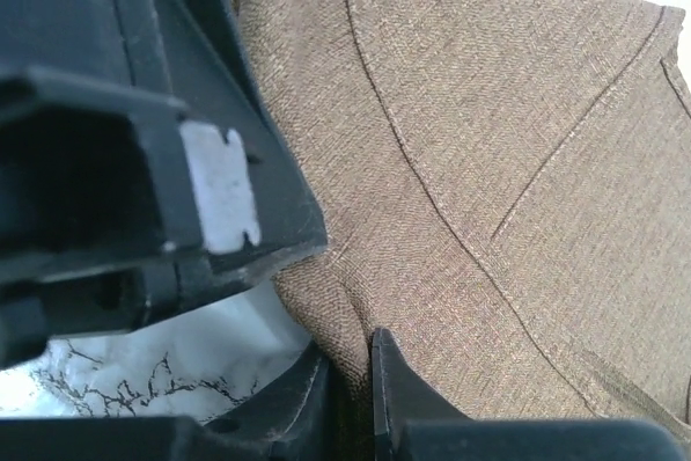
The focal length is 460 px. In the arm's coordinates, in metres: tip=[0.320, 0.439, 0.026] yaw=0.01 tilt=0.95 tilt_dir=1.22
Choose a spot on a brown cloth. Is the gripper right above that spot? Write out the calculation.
Brown cloth: at (507, 156)
Where the gripper would land: (341, 336)
Offset right in the picture ~ 0.076 m
Offset up in the picture ~ 0.070 m
Picture right, in the arm's axes = (cos(yaw), sin(yaw)) = (cos(0.01), sin(0.01)) = (1.000, 0.010)
Picture up, in the arm's axes = (-sin(yaw), cos(yaw)) = (-0.010, 1.000)
Move = offset right * picture right + offset up * picture up = 0.076 * (1.000, 0.010) + 0.070 * (-0.010, 1.000) = (0.075, 0.071) m
New position = tip + move = (0.320, 0.439) + (0.075, 0.071) = (0.395, 0.510) m
Length of the move = sqrt(0.075**2 + 0.071**2) = 0.103 m
Lined up (within 0.02 m)? 0.103 >= 0.02, so no
